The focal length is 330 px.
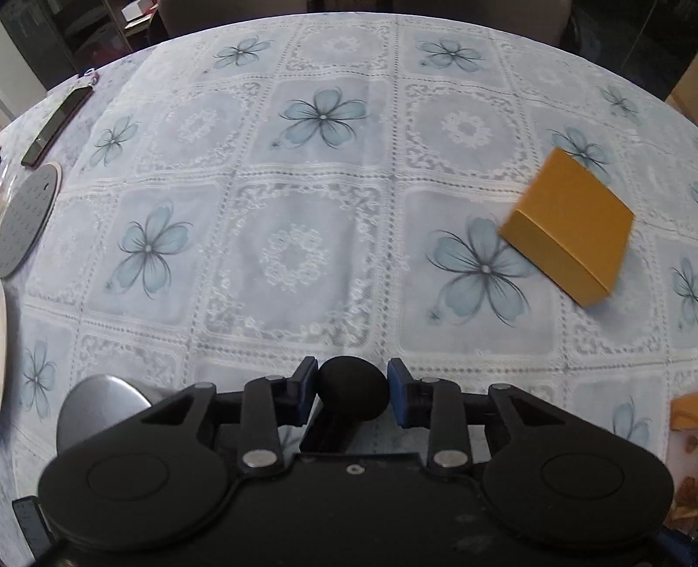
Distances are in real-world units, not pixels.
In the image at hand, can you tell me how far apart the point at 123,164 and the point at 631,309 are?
0.493m

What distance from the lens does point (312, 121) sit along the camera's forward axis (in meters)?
0.257

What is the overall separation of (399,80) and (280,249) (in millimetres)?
211

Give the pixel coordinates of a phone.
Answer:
(57, 127)

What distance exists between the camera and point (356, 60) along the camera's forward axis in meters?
0.287

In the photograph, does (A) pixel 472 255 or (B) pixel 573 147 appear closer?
(A) pixel 472 255

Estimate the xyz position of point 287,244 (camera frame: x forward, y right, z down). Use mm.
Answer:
(220, -48, -29)

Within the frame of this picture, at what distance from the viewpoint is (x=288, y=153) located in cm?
24.6

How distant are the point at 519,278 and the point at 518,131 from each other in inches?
5.95

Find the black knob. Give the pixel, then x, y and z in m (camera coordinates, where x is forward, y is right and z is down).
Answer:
(352, 388), at (0.143, -0.002, 0.046)

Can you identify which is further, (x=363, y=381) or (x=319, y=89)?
(x=319, y=89)

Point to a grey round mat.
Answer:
(26, 223)

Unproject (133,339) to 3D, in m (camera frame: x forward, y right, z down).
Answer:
(0.200, -0.167, 0.039)

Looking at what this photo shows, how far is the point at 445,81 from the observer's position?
275 millimetres

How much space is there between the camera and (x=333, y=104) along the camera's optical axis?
26.4cm

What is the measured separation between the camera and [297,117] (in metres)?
0.260

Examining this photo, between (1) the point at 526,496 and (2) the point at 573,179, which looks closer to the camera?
(1) the point at 526,496

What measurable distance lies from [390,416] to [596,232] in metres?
0.186

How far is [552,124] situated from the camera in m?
0.260

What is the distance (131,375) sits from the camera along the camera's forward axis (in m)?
0.191
